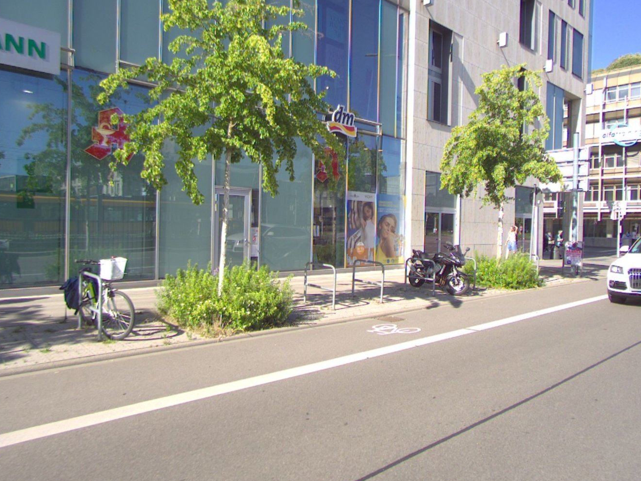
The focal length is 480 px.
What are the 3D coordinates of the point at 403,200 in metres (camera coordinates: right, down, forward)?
(2.98, -1.42, 17.64)

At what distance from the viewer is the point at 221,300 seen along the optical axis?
295 inches

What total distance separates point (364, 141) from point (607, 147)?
184 feet

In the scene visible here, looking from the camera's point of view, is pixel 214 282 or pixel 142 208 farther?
pixel 142 208

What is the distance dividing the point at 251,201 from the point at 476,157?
21.1 ft

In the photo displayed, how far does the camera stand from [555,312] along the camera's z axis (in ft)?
31.5

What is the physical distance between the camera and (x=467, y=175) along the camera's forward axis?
50.6 feet

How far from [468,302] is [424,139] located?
27.9 ft

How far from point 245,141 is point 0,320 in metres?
4.76

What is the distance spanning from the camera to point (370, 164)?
18.7 metres

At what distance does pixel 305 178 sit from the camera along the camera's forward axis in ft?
46.9

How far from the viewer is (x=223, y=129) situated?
8.14 metres

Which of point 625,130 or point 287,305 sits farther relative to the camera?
point 625,130

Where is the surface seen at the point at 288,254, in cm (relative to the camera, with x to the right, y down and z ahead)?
(-95, 39, 1391)

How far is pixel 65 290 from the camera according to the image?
7004 mm

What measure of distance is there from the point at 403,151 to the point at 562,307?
8.93 m

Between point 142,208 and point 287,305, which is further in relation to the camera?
point 142,208

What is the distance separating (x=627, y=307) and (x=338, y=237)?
1162 cm

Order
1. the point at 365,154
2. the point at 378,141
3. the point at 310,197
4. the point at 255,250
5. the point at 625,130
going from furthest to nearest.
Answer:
the point at 625,130, the point at 365,154, the point at 378,141, the point at 310,197, the point at 255,250

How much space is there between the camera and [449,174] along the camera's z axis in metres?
15.4

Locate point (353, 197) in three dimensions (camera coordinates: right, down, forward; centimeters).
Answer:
(105, -136, 1574)

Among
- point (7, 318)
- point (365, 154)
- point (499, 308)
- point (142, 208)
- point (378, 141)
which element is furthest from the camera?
point (365, 154)

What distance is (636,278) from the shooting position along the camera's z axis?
1078cm
